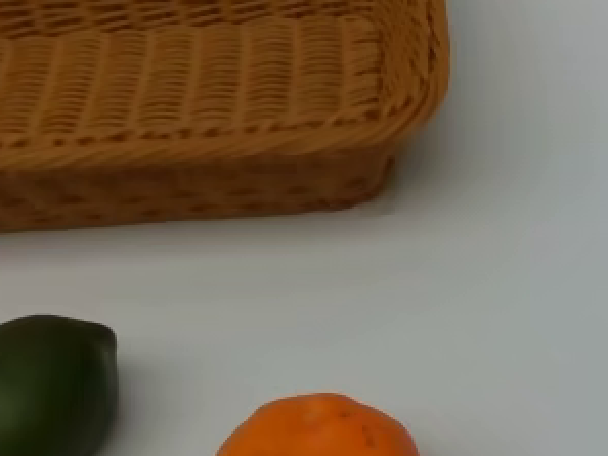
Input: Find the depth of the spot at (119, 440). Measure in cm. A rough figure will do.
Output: 48 centimeters
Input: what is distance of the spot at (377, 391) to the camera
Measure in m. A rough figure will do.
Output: 0.48 meters
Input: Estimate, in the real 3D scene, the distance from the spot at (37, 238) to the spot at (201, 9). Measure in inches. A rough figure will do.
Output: 7 inches
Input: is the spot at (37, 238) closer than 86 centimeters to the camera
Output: yes
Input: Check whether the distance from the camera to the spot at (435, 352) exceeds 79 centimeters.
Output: no
